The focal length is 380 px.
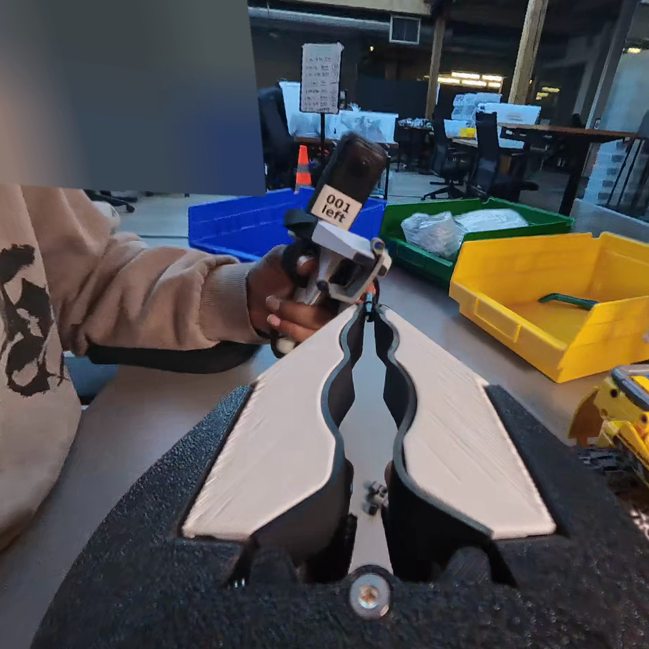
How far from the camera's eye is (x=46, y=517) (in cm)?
27.1

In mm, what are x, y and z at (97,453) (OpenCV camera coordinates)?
(-172, 102, 320)

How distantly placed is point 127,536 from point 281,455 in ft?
0.090

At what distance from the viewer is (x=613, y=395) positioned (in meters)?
0.209

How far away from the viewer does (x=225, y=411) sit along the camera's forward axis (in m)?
0.090

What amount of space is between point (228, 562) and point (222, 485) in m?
0.015

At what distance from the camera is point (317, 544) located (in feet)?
0.239

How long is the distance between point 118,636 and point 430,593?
4.2cm

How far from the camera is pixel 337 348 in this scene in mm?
109

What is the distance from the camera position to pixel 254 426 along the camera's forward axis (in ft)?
0.279

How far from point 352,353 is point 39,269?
320 mm

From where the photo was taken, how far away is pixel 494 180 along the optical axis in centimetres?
330.8

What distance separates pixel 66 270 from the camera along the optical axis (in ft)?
1.324

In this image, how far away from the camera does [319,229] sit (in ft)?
0.876

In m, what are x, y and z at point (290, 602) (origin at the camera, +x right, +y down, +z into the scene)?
(-0.004, 0.037, 0.050)

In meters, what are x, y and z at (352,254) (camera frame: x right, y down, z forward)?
(0.020, -0.041, 0.236)
